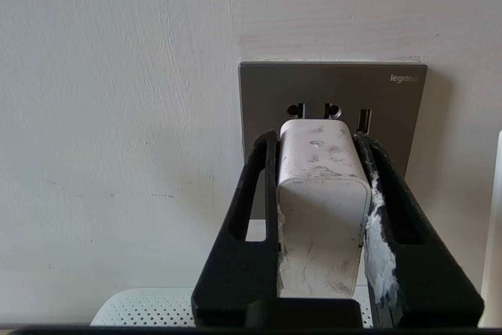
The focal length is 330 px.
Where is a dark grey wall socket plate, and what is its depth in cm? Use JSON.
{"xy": [362, 93], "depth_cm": 15.3}
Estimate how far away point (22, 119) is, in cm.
16.6
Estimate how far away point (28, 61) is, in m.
0.153
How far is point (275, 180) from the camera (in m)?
0.097
